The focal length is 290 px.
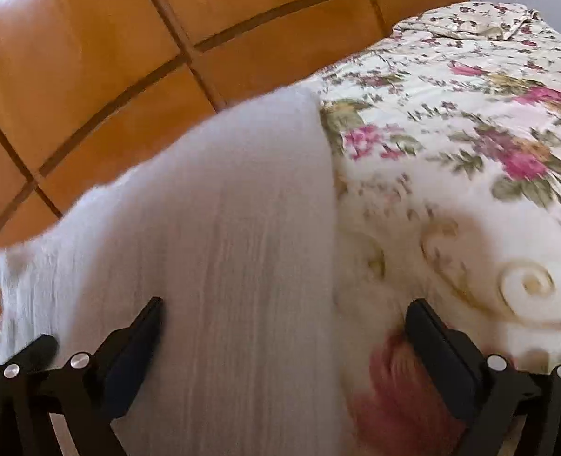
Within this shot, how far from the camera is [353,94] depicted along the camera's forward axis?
0.310m

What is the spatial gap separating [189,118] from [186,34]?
0.157 m

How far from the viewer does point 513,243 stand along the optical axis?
0.105 meters

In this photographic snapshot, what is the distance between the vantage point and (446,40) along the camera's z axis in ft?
1.126

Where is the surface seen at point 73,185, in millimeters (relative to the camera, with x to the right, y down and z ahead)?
(-400, -79, 440)

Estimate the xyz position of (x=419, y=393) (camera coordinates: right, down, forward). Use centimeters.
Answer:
(5.1, 6.2, 8.4)

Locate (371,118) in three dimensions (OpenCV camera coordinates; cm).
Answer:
(9.0, -10.8, 25.7)

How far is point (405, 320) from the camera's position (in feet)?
0.349

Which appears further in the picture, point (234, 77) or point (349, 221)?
point (234, 77)

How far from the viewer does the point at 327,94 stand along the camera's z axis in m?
0.340

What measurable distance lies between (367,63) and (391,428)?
1.447 ft

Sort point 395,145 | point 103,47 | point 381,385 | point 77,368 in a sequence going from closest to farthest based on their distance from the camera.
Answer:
point 77,368 < point 381,385 < point 395,145 < point 103,47

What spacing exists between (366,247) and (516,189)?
10.0 cm

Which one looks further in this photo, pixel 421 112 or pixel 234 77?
pixel 234 77

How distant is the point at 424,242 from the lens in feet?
0.433

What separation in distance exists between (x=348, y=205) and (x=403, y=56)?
0.327 meters

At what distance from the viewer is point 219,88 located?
1.497 feet

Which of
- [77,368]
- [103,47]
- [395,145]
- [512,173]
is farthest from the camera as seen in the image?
[103,47]

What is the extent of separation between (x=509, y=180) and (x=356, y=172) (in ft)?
0.365

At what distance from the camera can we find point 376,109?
0.266 metres

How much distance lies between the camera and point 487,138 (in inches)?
6.49

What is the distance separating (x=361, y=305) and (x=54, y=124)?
555 mm

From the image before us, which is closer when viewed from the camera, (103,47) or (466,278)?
(466,278)
